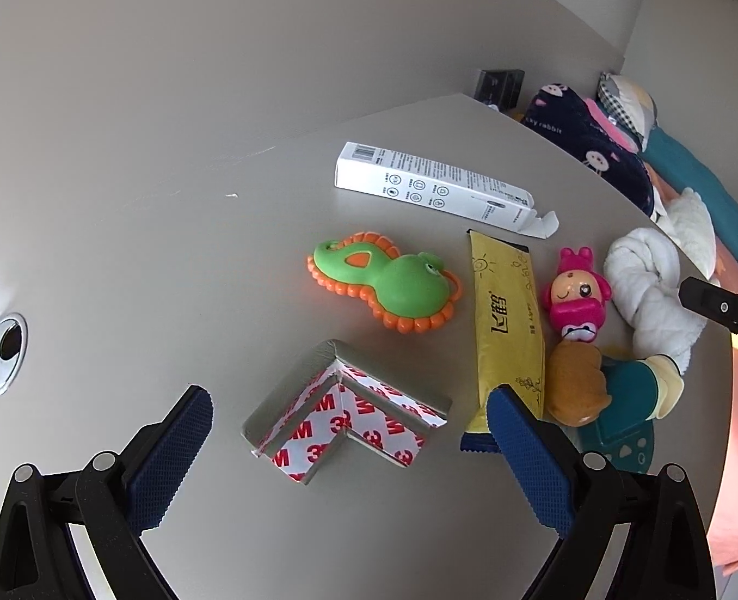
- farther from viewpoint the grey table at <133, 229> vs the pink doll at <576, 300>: The grey table.
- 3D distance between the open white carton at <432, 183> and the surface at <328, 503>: 19.7 cm.
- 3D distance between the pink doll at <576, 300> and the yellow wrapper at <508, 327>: 4.4 cm.
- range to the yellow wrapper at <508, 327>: 16.5 cm.
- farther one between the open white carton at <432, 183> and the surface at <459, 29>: The surface at <459, 29>.
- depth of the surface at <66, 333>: 14.0 cm.
